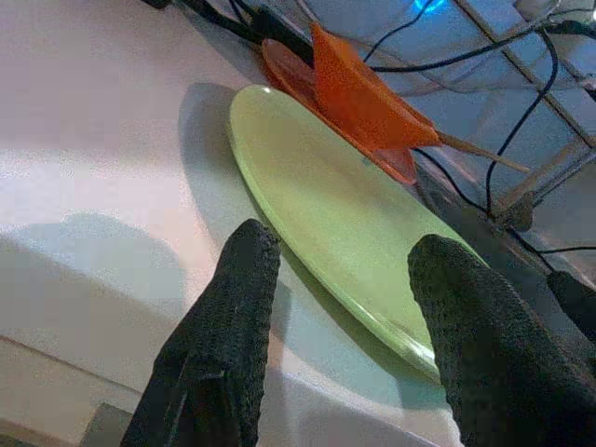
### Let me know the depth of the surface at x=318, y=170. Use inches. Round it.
approximately 10 inches

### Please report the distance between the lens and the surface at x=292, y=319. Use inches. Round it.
approximately 5 inches

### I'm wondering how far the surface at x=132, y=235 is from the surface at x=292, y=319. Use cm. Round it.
approximately 6 centimeters

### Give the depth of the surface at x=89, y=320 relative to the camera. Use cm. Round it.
approximately 10 centimeters

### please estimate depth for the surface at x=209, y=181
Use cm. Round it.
approximately 17 centimeters

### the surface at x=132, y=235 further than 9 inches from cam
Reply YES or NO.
NO

